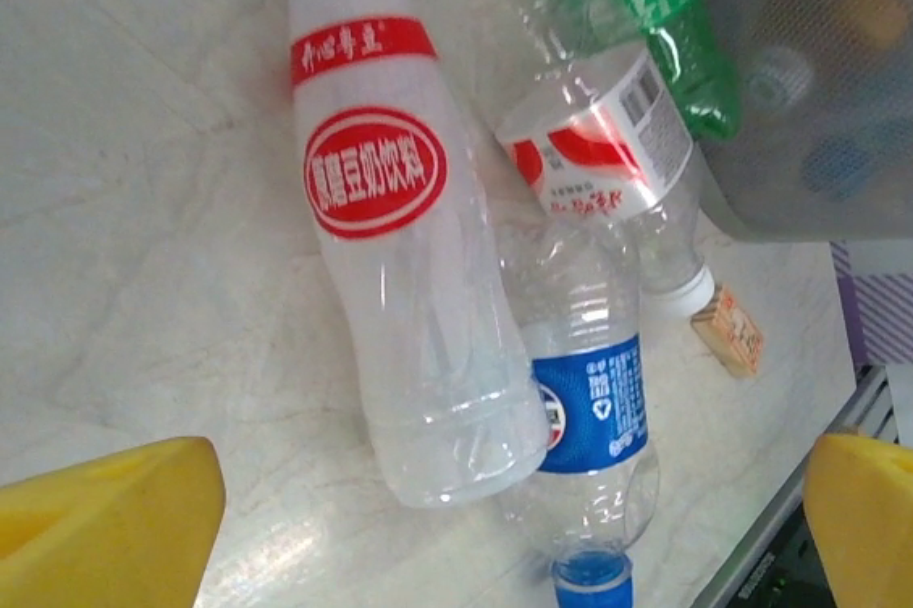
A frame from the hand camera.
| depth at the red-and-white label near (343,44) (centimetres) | 18 |
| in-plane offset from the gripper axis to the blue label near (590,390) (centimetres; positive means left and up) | [-3, -7] |
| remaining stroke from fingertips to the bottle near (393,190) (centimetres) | 10 |
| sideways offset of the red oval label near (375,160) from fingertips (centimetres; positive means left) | 4 |
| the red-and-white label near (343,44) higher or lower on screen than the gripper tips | higher |
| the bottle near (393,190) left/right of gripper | left |
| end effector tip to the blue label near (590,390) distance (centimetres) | 13 |
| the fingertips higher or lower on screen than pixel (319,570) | higher |
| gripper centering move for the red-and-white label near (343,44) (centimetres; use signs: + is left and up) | [5, 4] |
